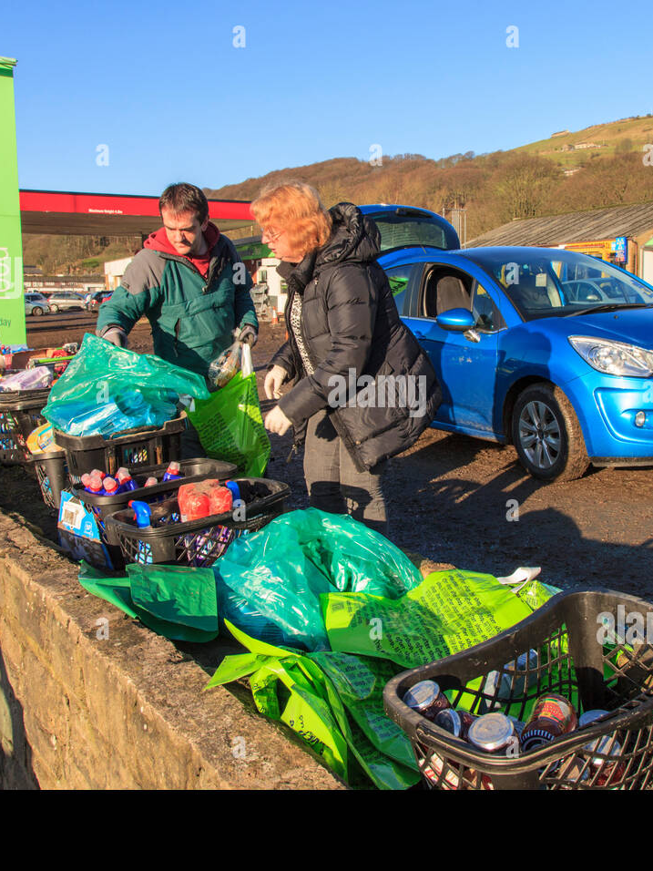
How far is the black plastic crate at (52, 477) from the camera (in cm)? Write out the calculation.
Opposite edges: (44, 452), (55, 510)
Physical size ≈ 31.4 cm
Apparent size = sqrt((55 - 44)^2 + (510 - 452)^2) = 59 px
Focal length ≈ 780 px
Distance from the camera = focal length * physical size / apparent size = 780 * 31.4 / 59 = 415.1 cm
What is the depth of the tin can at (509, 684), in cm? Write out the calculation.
Opposite edges: (480, 703), (538, 671)
Physical size ≈ 17.0 cm
Apparent size = sqrt((538 - 480)^2 + (703 - 671)^2) = 66 px
Distance from the camera = focal length * physical size / apparent size = 780 * 17.0 / 66 = 200.9 cm
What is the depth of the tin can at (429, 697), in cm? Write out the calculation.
Opposite edges: (406, 705), (438, 684)
Physical size ≈ 8.6 cm
Apparent size = sqrt((438 - 406)^2 + (705 - 684)^2) = 38 px
Distance from the camera = focal length * physical size / apparent size = 780 * 8.6 / 38 = 176.5 cm
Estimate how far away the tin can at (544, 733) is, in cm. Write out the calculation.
Opposite edges: (520, 746), (561, 729)
Physical size ≈ 9.8 cm
Apparent size = sqrt((561 - 520)^2 + (746 - 729)^2) = 44 px
Distance from the camera = focal length * physical size / apparent size = 780 * 9.8 / 44 = 173.7 cm
